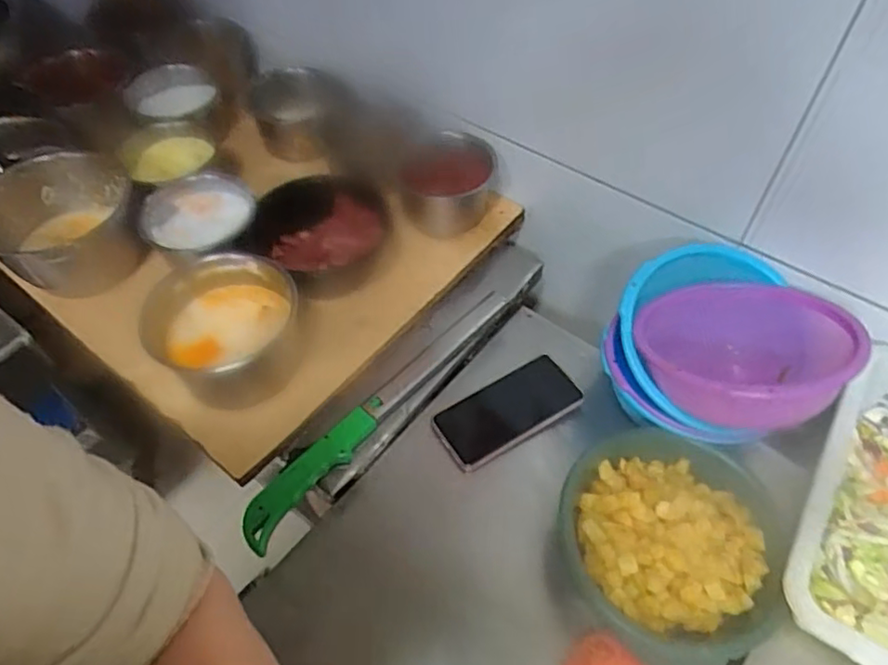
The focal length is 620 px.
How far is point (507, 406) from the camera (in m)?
0.679
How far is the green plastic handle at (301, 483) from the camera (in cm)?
60.9
